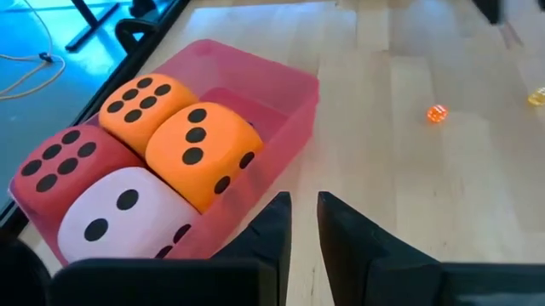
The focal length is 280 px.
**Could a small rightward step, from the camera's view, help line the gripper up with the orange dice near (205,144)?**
No

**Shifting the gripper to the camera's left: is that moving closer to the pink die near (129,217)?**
Yes

